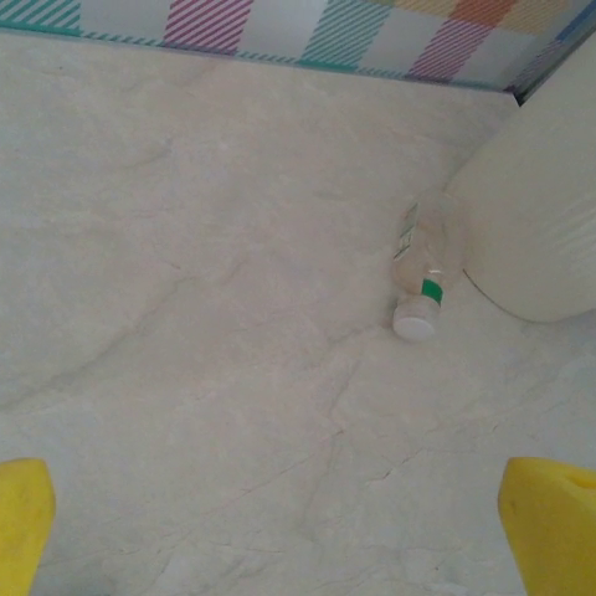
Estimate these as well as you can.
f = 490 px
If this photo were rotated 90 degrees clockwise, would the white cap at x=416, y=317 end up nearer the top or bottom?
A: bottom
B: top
A
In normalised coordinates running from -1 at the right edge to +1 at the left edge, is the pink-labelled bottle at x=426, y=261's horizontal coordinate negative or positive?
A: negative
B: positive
A
